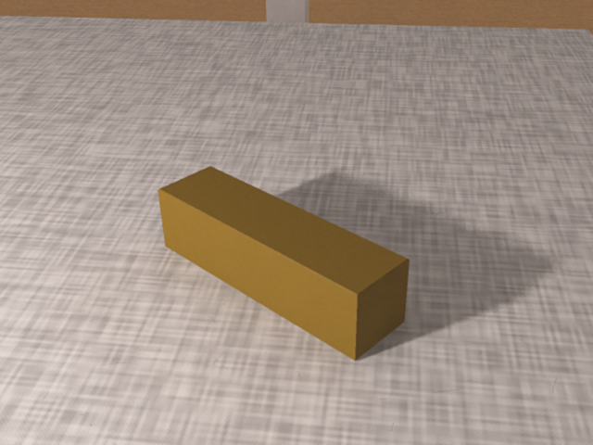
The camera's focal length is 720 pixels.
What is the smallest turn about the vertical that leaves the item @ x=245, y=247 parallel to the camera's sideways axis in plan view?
44°
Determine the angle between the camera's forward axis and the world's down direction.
58°
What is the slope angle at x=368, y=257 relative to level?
0°
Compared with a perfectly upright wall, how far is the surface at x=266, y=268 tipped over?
0°
